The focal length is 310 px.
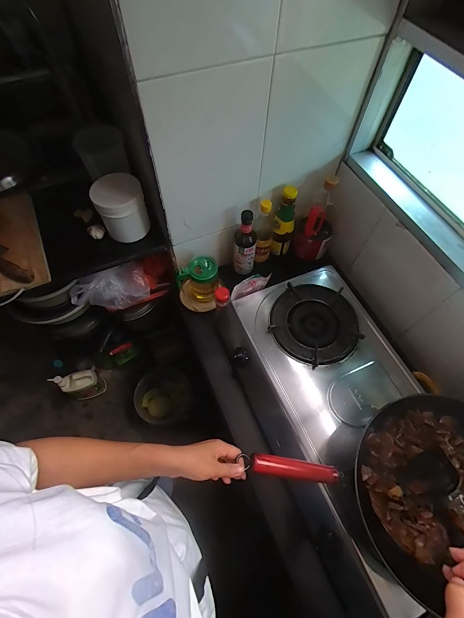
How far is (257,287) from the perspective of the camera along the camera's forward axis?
0.851 metres

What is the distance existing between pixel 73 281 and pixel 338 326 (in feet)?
2.515

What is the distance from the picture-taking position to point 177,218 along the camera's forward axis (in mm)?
795

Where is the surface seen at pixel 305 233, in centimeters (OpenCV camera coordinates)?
(22.0, -22.8, 91.9)

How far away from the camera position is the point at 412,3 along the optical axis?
22.16 inches

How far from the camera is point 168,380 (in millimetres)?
1404

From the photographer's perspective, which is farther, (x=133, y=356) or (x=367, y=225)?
(x=133, y=356)

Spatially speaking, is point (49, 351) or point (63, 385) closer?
point (63, 385)

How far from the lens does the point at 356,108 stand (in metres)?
0.724

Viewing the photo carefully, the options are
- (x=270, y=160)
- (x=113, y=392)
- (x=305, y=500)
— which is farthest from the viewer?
(x=113, y=392)

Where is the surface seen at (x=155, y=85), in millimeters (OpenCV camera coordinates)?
(-134, -393, 538)

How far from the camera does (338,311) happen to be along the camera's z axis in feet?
2.758

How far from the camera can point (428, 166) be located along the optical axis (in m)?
0.726

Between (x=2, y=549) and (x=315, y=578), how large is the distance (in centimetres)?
102.6

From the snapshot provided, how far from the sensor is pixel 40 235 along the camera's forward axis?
93.9 cm

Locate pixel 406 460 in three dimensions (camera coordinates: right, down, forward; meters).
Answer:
(0.346, 0.300, 0.604)

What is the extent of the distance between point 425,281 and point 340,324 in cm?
22.3

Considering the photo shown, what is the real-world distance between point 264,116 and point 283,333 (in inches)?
19.58

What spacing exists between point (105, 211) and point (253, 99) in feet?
1.442

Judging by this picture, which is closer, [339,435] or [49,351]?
[339,435]

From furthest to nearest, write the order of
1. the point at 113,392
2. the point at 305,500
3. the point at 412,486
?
the point at 113,392
the point at 305,500
the point at 412,486

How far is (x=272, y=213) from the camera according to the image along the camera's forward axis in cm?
88.2

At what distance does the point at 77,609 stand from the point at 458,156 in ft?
3.133
